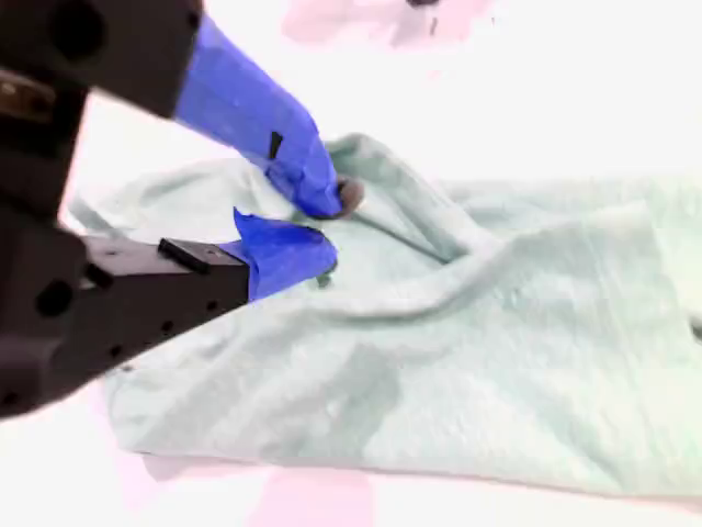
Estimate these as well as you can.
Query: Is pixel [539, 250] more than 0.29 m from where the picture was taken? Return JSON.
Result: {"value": false}
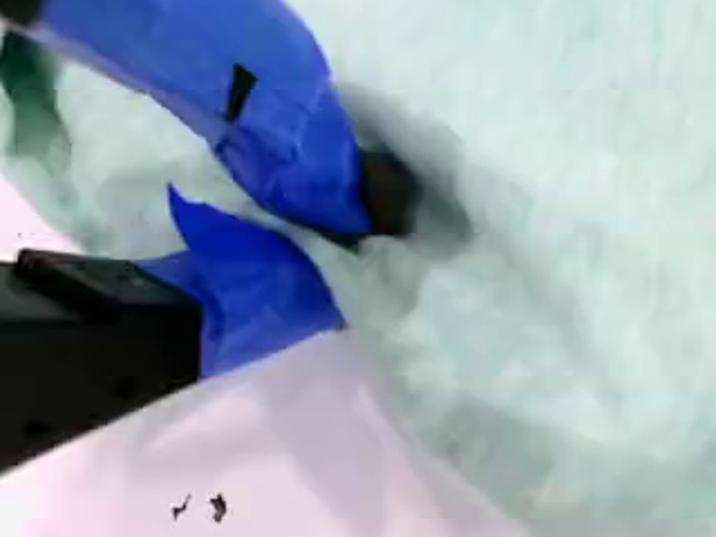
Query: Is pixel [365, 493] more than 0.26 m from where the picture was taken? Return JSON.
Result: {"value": false}
